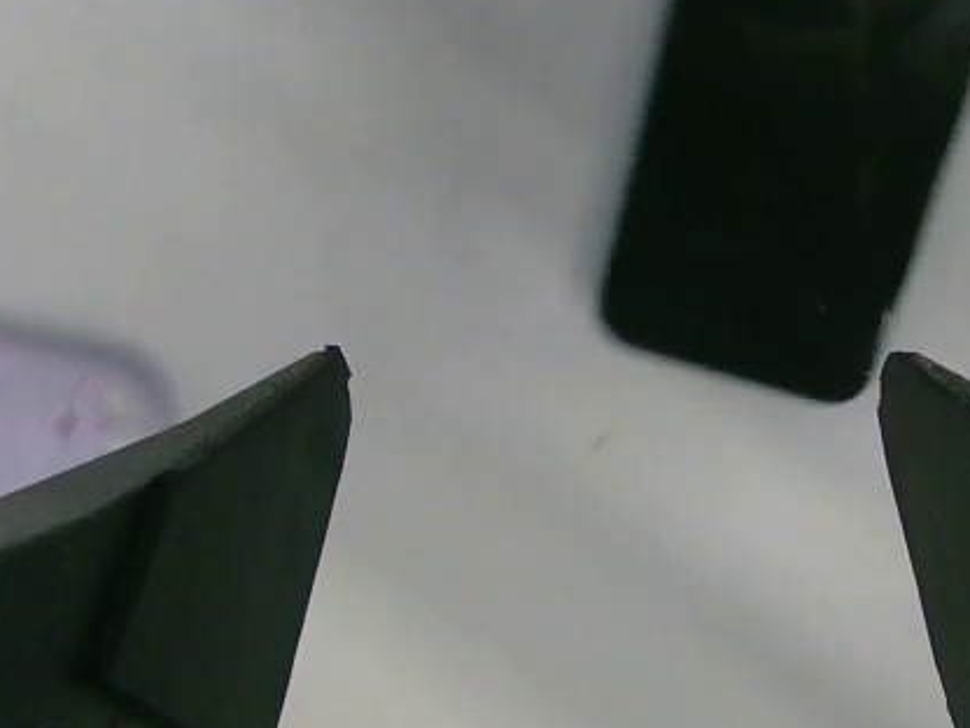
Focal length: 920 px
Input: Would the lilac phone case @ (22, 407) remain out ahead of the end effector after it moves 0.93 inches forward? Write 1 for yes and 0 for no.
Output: 1
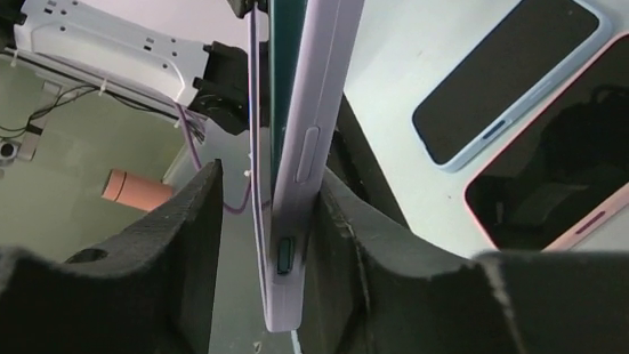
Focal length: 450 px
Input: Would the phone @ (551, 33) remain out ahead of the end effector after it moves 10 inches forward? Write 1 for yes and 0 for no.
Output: 0
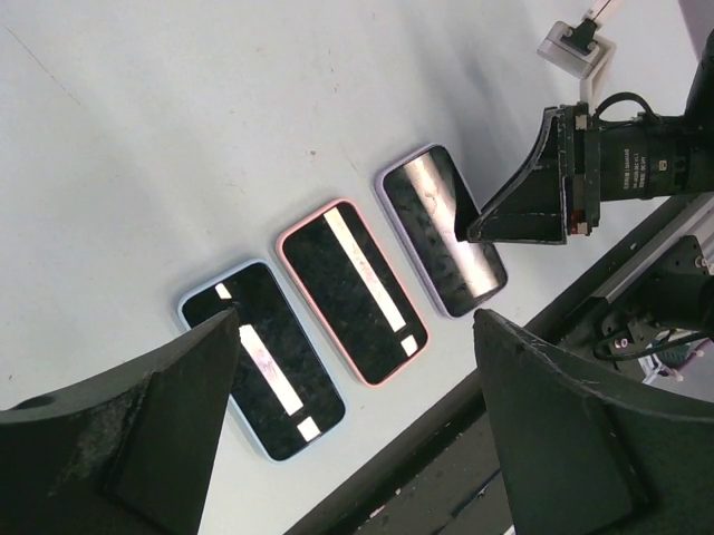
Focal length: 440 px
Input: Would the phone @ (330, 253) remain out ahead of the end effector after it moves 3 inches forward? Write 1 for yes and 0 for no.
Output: 1
